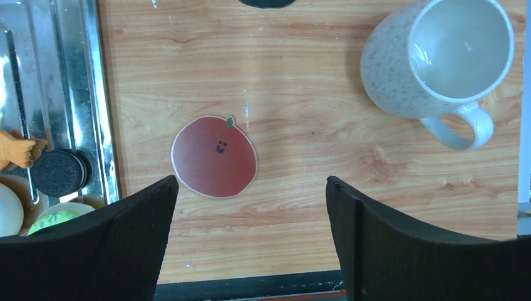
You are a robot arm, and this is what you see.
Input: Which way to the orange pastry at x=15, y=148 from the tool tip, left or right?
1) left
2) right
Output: 1
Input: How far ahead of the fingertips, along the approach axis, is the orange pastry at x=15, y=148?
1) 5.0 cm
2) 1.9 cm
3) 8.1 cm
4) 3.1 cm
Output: 3
